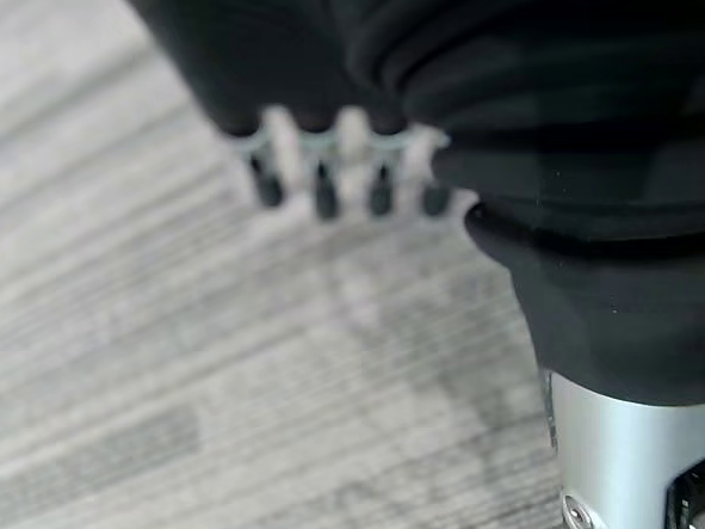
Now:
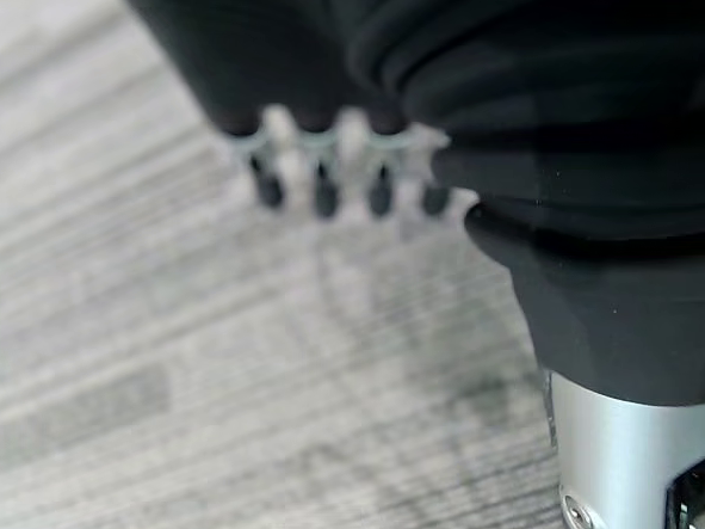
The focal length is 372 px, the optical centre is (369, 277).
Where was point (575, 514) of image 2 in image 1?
on the gripper
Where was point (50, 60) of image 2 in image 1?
[69, 104]
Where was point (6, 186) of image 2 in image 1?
[29, 229]
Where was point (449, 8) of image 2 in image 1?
on the gripper
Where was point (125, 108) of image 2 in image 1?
[145, 150]
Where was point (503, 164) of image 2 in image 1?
on the gripper
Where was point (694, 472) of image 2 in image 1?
on the gripper
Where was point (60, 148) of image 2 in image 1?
[82, 191]
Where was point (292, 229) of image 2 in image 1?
[314, 266]
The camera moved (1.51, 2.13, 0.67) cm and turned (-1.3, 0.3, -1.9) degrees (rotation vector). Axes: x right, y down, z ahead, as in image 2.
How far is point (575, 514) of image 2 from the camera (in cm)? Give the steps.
Match in image 1: it moves with the camera, so can't triangulate
Estimated depth ≈ 11.3 cm
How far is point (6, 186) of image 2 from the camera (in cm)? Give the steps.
Match in image 1: (29, 229)
Lens distortion: small
With the camera's turn undone = (29, 229) rotated by (1.3, -0.3, 1.9) degrees = (26, 209)
Disparity in y = 209 - 186 = 23 px
Pixels from centre = 209 - 277 = -68 px
Depth = (focal length * move down - pixels from centre * move ahead) / disparity = (372 * 2.13 - (-68) * 0.67) / 23 = (792.36 - (-45.56)) / 23 = 837.92 / 23 = 36.4 cm
